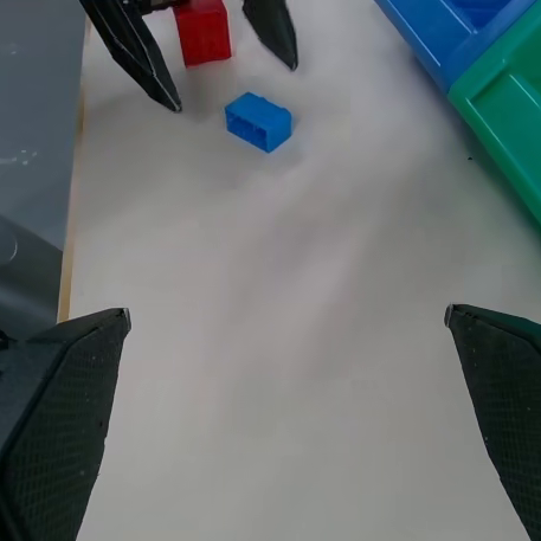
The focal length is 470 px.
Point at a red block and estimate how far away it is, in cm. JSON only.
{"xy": [203, 30], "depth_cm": 28.9}
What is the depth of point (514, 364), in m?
0.078
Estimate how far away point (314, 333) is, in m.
0.190
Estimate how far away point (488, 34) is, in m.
0.216
